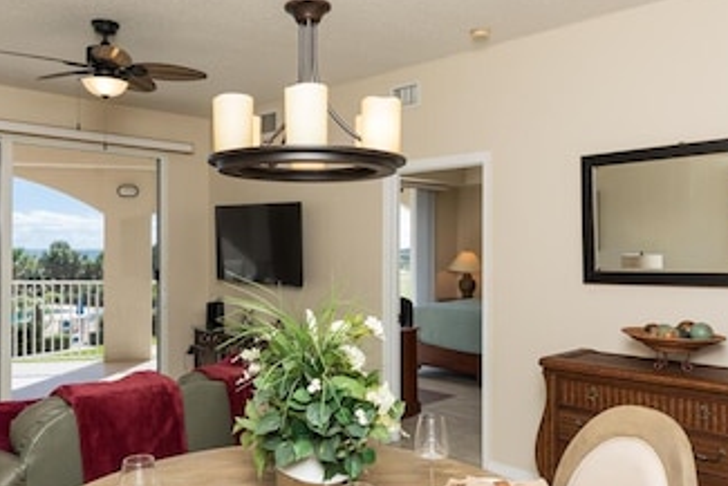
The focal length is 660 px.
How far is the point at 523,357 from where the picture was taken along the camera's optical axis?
3954mm

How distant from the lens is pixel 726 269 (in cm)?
320

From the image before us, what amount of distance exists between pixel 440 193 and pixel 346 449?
742 centimetres

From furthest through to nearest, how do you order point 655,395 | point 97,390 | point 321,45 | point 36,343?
point 36,343
point 321,45
point 655,395
point 97,390

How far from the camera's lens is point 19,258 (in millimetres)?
5035

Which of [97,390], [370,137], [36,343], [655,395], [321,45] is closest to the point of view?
[370,137]

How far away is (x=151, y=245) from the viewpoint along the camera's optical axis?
19.3 feet

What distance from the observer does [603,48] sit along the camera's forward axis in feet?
11.9

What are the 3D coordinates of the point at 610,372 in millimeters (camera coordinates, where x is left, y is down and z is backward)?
(-1121, 598, -3102)

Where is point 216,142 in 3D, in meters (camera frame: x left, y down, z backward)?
(0.39, -0.26, -1.70)

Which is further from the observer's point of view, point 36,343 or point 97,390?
point 36,343

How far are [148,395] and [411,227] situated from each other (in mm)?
6090

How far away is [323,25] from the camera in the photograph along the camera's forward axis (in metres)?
3.66

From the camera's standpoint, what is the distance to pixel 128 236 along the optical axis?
19.0 feet

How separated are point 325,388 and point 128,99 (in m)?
4.57

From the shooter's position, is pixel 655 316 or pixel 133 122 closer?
pixel 655 316

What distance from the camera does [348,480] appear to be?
147 cm

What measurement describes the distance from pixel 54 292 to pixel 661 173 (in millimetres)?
4570

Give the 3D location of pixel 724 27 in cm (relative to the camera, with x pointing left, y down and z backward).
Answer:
(-168, -101, -322)

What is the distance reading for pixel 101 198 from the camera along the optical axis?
5.63m

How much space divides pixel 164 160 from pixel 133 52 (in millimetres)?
1866

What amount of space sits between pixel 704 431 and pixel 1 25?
4016 mm

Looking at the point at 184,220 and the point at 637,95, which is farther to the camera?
the point at 184,220
